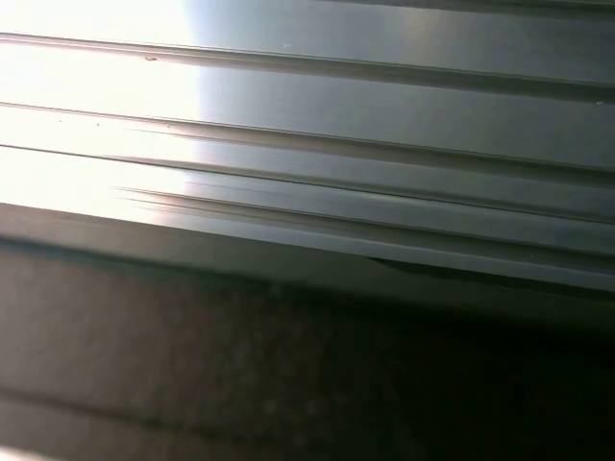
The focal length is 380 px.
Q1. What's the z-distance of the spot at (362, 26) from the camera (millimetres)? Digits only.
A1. 182

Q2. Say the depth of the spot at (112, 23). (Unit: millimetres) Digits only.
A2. 199

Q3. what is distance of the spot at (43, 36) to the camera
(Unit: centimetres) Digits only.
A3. 20.5

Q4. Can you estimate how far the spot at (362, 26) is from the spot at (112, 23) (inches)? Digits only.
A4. 5.2

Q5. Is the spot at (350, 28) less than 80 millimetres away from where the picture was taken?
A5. no

